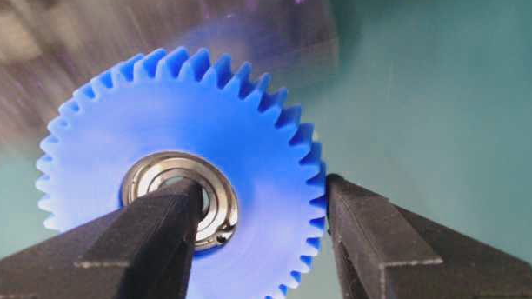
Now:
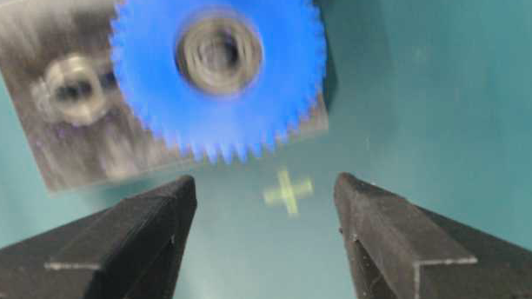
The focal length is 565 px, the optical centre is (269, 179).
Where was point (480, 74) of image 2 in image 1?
[520, 34]
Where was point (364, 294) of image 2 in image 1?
on the gripper
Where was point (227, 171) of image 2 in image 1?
hidden
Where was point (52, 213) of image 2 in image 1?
[20, 211]
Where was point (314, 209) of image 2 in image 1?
hidden
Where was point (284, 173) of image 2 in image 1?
hidden
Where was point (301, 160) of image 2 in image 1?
hidden
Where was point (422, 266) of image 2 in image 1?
on the gripper
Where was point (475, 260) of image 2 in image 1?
on the gripper
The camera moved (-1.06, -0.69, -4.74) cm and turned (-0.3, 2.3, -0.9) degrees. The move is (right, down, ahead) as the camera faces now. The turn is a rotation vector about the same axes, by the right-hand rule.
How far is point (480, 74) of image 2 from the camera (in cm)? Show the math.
Match in image 1: (520, 34)
Lens distortion: small
With the camera's turn undone = (520, 34) rotated by (0.3, -2.3, 0.9) degrees = (496, 37)
Shift in y = 37 - 74 = -37 px
Pixels from centre = 37 - 179 = -142 px
Depth = (focal length · move down - pixels from centre · move ahead) / shift = (565 · (-0.69) - (-142) · (-4.74)) / (-37) = (-389.85 - 673.08) / (-37) = -1062.93 / (-37) = 28.7 cm
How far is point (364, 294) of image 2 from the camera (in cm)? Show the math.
Match in image 1: it moves with the camera, so can't triangulate
Depth ≈ 12.7 cm
